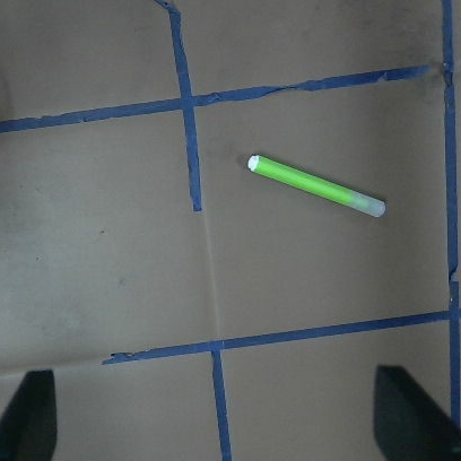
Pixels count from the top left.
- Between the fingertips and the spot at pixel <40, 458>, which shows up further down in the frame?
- In the frame, the spot at pixel <40, 458> appears further down.
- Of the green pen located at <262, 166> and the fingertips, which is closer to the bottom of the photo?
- The fingertips are nearer the bottom of the photo than the green pen located at <262, 166>.
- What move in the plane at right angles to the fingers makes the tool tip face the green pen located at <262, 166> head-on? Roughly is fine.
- Go 0.07 meters to the right and 0.05 meters up.
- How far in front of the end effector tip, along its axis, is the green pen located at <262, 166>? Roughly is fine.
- About 0.32 meters along the axis.
